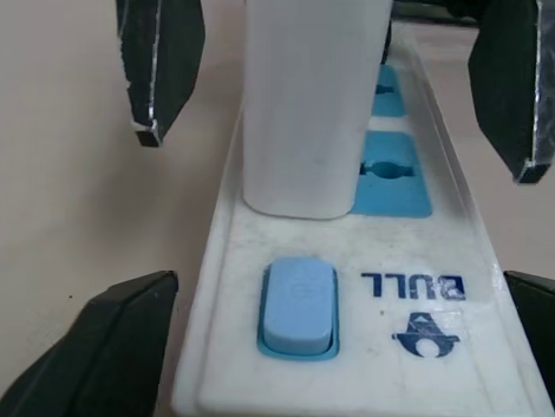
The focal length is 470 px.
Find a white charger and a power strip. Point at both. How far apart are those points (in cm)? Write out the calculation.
White charger: pixel (314, 86), depth ≈ 8.1 cm
Power strip: pixel (433, 371), depth ≈ 7.4 cm
Gap across the image ≈ 5.1 cm
Depth gap = 8.1 - 7.4 = 0.7 cm
Straight-line distance = √(gap across the image² + depth gap²) = √(5.1² + 0.7²) = 5.1 cm
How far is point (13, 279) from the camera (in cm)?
12.4
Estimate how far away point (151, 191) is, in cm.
15.1
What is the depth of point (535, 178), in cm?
9.1
